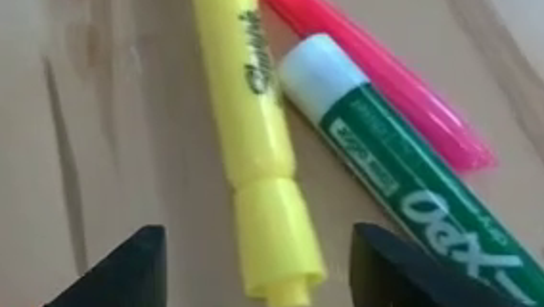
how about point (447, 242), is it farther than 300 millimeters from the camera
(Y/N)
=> N
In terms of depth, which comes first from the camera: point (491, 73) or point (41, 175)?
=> point (41, 175)
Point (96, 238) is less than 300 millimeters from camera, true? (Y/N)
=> Y
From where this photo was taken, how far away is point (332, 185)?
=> about 160 millimeters
